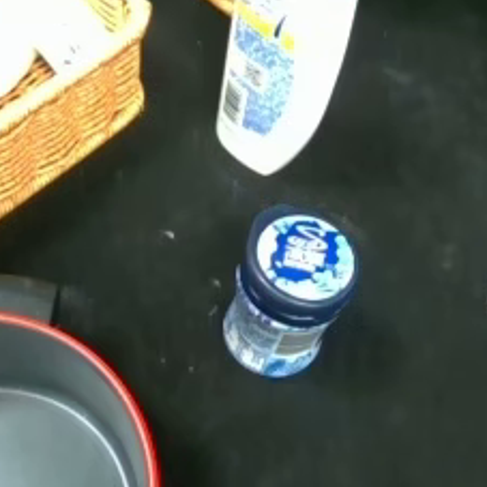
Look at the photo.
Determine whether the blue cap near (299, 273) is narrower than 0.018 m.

no

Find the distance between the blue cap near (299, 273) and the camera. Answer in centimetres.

27.7 cm or so.

